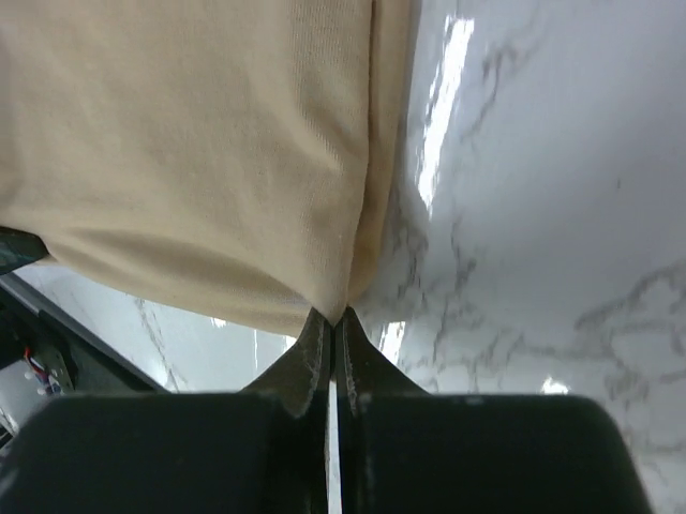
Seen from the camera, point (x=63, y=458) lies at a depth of 3.1 cm.
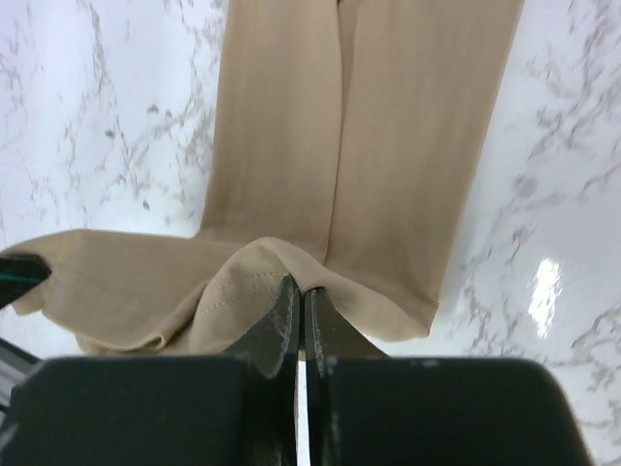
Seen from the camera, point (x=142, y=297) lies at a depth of 20.2 cm.
